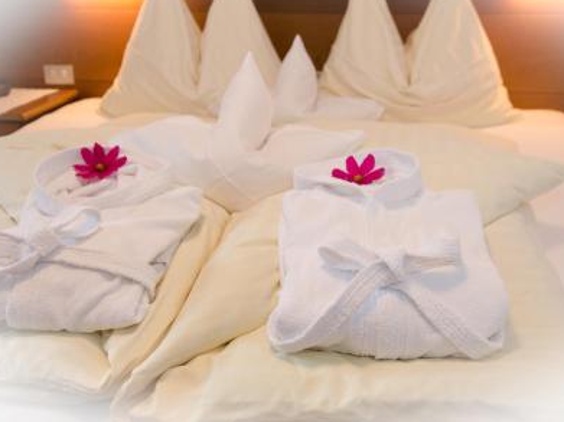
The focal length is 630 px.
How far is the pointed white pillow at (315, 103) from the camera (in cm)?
192.4
